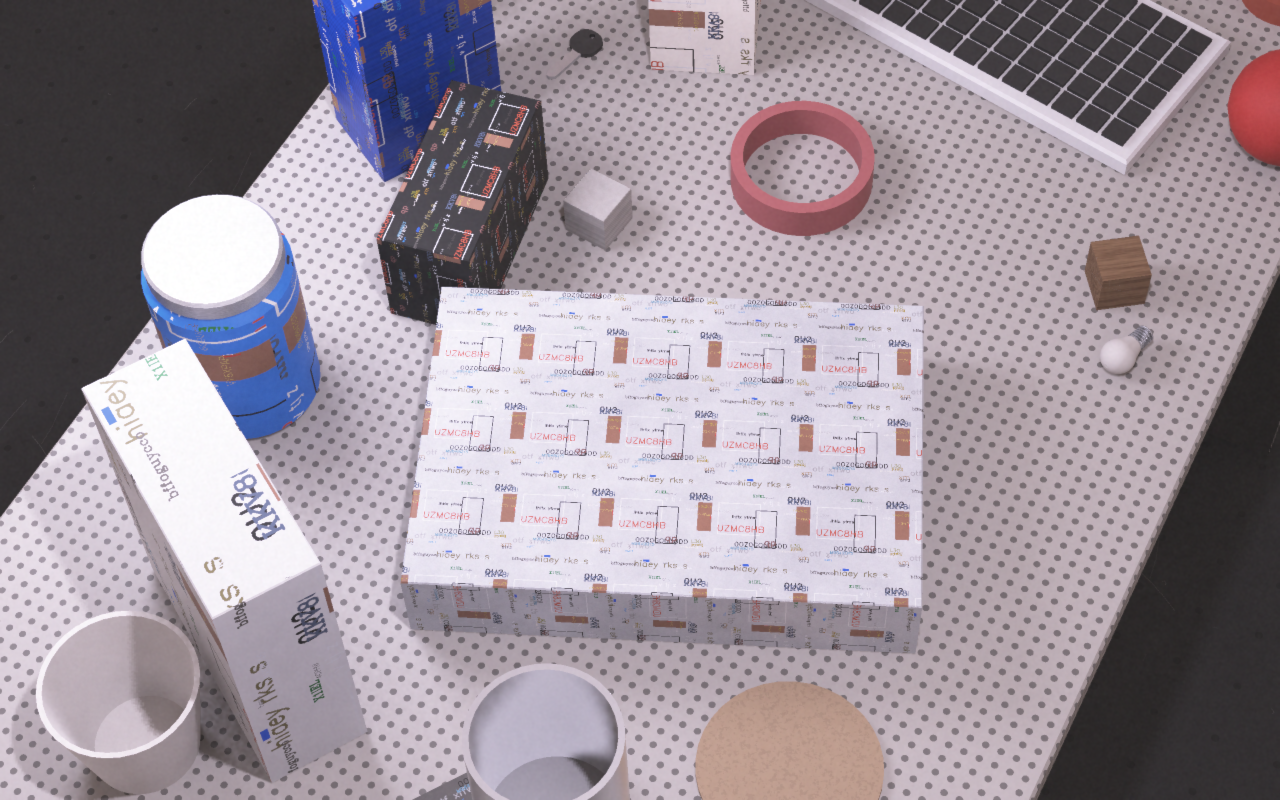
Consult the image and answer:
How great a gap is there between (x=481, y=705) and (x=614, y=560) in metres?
0.309

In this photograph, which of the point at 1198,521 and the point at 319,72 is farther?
the point at 319,72

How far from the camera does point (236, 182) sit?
2509mm

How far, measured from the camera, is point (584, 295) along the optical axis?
4.786ft

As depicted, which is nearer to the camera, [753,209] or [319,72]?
[753,209]

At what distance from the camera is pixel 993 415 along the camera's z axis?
1.470m

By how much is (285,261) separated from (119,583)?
8.41 inches

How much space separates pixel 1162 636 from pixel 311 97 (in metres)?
1.044

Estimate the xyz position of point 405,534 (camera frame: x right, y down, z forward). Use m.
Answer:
(-0.138, 0.079, 1.436)

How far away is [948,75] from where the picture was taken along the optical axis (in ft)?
5.287

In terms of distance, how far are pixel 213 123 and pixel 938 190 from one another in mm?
1186

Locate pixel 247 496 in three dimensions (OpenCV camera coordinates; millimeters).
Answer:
(-198, 49, 1228)

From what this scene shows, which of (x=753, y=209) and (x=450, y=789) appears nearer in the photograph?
(x=450, y=789)

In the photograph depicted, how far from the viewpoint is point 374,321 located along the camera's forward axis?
1521 millimetres

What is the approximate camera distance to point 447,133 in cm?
150.1

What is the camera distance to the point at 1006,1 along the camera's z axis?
1.630m

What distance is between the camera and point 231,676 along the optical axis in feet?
4.104
